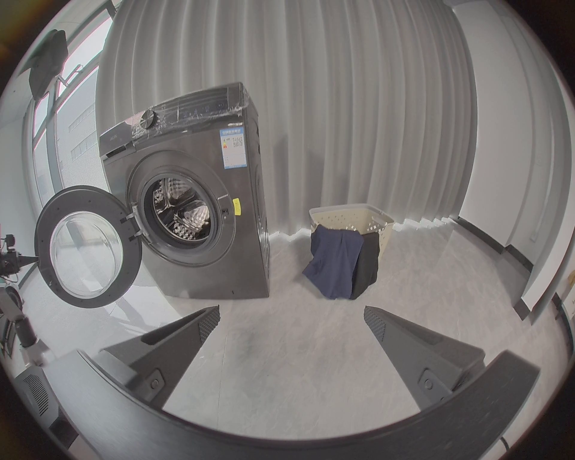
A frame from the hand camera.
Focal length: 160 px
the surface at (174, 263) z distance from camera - 0.564 m
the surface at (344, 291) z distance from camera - 0.625 m
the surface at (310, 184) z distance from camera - 1.051 m
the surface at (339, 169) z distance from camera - 1.000 m
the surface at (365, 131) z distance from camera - 0.873 m
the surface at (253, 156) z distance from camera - 0.462 m
